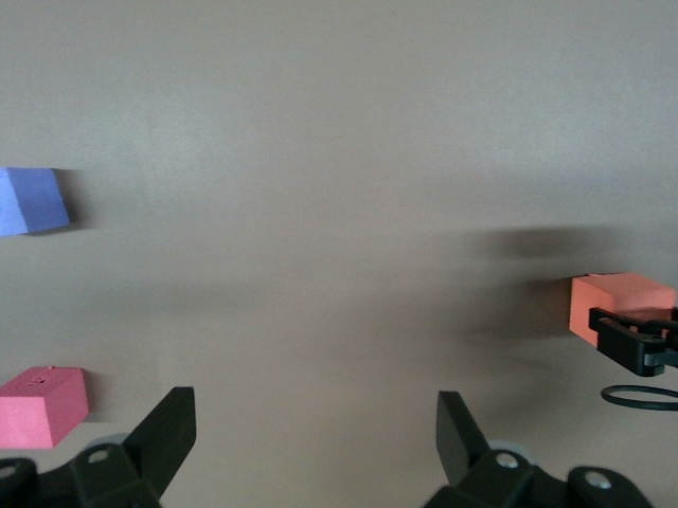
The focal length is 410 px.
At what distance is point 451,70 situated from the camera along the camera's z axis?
1.265ft

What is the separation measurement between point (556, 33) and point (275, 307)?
14.99 inches

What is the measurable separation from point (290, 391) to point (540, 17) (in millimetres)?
451

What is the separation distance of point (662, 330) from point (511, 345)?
147 mm

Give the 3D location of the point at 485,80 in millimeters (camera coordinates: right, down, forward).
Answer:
(136, -169, 387)

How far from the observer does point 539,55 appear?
381 mm

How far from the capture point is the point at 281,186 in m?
0.412

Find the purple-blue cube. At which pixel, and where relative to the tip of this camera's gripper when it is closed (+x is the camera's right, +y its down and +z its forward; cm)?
[31, 202], offset (-27.8, -11.4, 21.3)

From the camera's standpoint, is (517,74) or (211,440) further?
(211,440)

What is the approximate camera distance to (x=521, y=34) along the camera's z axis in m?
0.378

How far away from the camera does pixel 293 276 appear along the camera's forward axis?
1.419 feet

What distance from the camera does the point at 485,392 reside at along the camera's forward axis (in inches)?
17.99

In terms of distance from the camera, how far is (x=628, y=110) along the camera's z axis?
390 millimetres

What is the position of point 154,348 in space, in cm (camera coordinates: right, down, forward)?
(-20.9, 10.0, 45.4)

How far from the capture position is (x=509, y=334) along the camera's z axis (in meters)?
0.441

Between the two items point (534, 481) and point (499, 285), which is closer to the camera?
point (534, 481)

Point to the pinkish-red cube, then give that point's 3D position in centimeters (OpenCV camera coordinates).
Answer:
(43, 405), at (-29.8, 14.7, 40.6)

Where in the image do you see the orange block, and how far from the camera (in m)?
(620,307), 0.370 m

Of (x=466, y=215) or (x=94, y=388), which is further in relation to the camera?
(x=94, y=388)

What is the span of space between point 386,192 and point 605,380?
0.322 m
